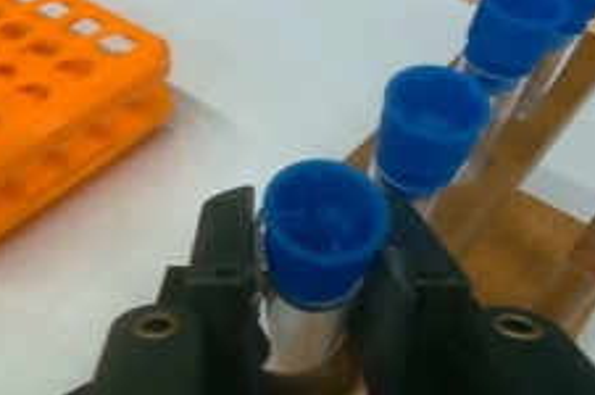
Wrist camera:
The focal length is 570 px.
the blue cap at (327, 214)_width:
1.7 cm.
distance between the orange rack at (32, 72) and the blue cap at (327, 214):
18.2 cm.
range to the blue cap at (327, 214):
8.6 cm.
